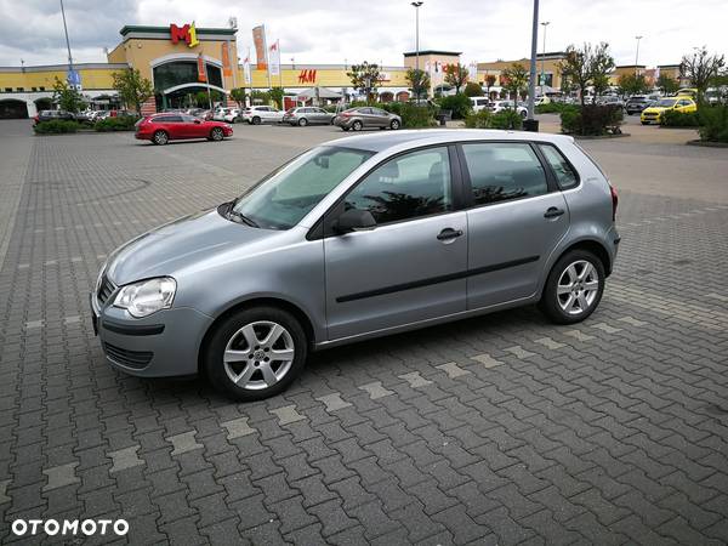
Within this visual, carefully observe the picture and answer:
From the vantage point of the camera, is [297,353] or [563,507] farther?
[297,353]

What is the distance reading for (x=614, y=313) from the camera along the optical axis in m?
5.50

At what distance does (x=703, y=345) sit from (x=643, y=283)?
172cm

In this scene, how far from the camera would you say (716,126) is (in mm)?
22219

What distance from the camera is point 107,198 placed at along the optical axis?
43.0 feet

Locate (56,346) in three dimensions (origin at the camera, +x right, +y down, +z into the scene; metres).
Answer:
(-2.56, 0.61, 5.04)

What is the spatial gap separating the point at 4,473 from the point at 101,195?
11261 mm

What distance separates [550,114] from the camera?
5603cm

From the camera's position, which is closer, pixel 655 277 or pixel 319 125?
pixel 655 277

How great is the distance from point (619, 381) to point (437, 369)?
1.25 metres

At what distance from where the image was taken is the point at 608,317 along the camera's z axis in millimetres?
5410

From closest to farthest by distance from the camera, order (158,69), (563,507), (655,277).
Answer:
(563,507) < (655,277) < (158,69)

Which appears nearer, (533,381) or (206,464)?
(206,464)

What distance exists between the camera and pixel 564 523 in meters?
2.78

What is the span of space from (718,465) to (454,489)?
1429mm

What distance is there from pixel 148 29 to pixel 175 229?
7840cm

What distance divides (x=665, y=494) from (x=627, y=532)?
391mm

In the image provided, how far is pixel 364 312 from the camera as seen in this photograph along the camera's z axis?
420cm

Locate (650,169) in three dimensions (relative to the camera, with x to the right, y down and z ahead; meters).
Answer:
(7.66, -2.77, 16.16)

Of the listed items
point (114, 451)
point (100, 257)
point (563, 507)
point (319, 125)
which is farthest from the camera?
point (319, 125)

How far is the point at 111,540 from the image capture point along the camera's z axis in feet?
9.04

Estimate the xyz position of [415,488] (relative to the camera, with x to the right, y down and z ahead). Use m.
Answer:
(0.26, 1.09, 3.06)

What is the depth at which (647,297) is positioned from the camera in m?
5.91
